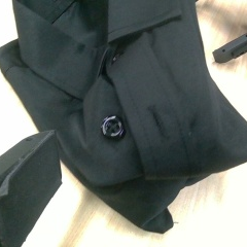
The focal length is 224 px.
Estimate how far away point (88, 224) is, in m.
0.151
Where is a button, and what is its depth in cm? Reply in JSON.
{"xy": [112, 125], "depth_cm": 10.1}
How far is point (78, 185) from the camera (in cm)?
16.0
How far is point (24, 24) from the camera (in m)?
0.174
